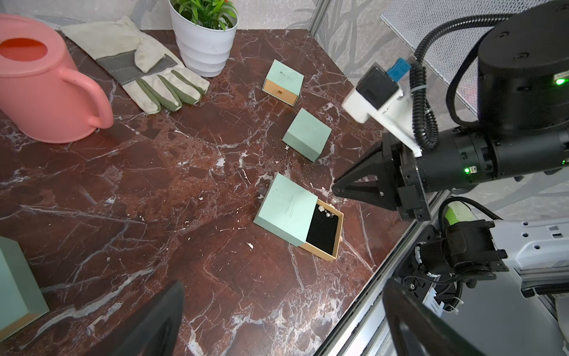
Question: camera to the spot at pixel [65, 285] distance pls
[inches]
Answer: 9.5in

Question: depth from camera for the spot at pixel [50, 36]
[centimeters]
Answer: 24.6cm

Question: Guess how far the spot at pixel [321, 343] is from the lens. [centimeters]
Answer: 31.3cm

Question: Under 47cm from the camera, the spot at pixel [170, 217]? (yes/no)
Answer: yes

